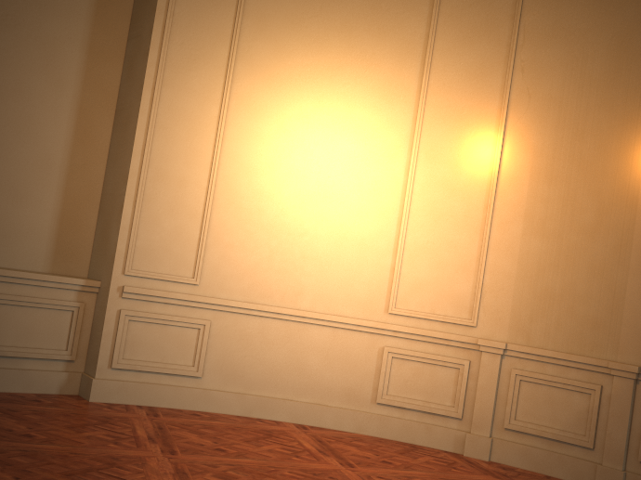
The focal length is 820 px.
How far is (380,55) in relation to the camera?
667 cm

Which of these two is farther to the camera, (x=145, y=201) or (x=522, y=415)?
(x=145, y=201)

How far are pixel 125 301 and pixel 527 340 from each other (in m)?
3.04

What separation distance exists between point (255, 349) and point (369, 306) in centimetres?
96

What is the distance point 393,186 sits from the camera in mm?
6577

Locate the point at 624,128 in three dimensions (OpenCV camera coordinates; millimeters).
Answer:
(2196, -806, 5829)

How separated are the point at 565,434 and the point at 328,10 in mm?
3783

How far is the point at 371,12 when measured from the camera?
6701 mm

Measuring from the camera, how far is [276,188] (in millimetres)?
6630

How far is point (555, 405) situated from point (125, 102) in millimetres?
4049

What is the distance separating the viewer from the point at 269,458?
204 inches

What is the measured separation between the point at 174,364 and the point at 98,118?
2.07 meters

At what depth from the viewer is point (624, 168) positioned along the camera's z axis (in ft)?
19.0

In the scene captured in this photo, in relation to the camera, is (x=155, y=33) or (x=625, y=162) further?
(x=155, y=33)

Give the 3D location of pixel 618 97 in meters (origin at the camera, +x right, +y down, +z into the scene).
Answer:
(2.17, -1.04, 5.89)

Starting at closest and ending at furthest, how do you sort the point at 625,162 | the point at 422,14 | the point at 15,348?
the point at 625,162 < the point at 15,348 < the point at 422,14

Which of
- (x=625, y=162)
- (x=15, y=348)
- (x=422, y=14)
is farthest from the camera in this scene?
(x=422, y=14)

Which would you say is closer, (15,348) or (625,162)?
(625,162)

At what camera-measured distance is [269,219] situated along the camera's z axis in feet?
21.7

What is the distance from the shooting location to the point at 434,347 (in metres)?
6.38

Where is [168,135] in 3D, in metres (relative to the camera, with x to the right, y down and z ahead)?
(-1.17, -0.81, 6.47)

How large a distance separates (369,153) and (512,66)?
1.31m

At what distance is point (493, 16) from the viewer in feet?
21.2
